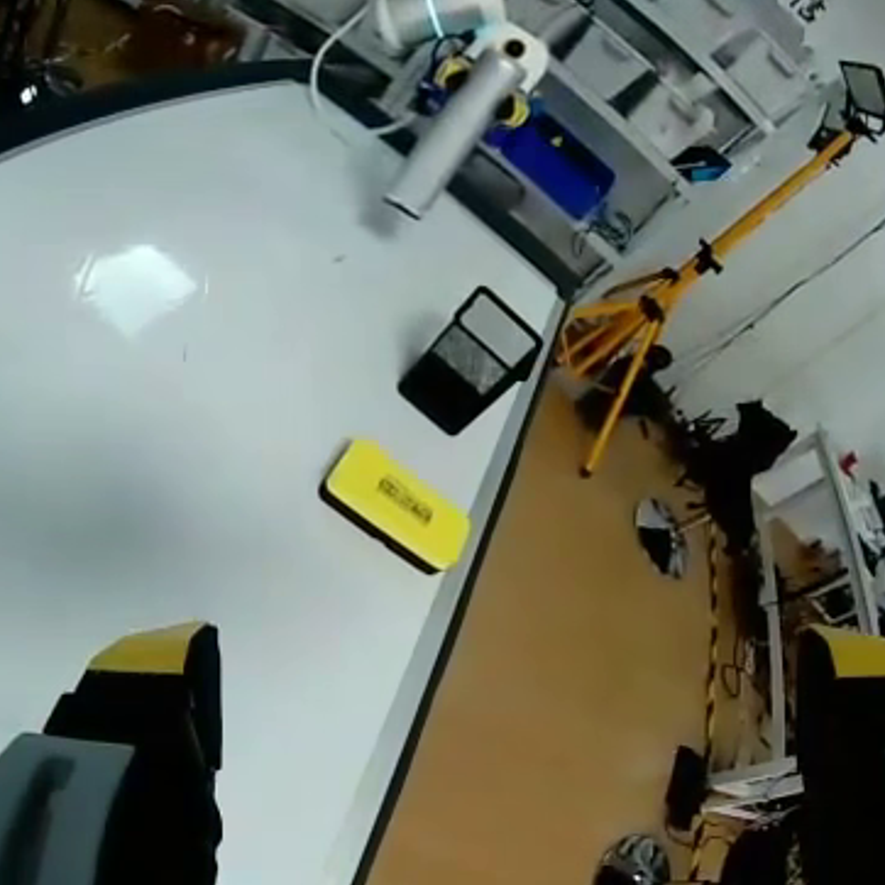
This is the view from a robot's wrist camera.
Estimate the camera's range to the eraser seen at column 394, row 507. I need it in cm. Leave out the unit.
35.3
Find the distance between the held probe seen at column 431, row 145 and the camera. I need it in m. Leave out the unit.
0.443
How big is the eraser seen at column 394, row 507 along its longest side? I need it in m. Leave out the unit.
0.112
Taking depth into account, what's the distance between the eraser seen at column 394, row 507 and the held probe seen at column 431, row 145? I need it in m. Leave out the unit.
0.334
